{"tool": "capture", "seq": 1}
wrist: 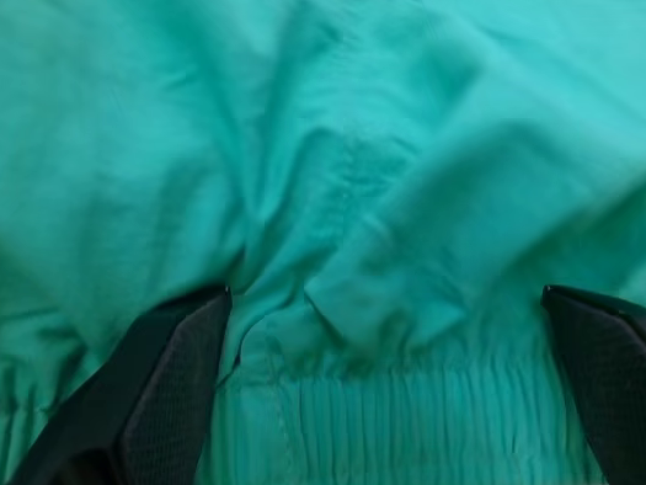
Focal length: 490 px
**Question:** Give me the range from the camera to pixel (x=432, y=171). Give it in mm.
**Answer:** 91

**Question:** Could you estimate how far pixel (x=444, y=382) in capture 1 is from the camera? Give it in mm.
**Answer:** 95

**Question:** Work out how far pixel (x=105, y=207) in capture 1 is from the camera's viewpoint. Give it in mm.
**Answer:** 81

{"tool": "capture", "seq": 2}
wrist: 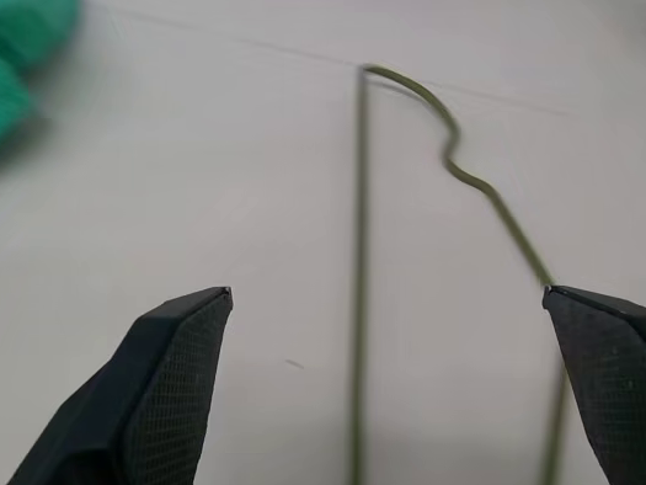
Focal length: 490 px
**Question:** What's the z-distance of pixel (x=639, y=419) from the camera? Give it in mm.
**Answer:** 69

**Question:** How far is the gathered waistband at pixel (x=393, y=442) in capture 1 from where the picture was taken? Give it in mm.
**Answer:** 91

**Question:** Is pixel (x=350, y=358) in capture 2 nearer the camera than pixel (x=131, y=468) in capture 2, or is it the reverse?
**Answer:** pixel (x=131, y=468) in capture 2

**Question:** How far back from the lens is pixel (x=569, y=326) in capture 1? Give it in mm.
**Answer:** 88

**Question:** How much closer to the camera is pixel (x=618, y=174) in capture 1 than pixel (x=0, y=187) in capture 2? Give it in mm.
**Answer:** 89

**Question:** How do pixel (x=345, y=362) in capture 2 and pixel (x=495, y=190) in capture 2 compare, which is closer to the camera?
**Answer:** pixel (x=345, y=362) in capture 2

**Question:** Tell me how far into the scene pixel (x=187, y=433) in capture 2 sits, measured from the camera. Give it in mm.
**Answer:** 76

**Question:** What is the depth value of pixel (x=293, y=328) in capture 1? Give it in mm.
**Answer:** 91

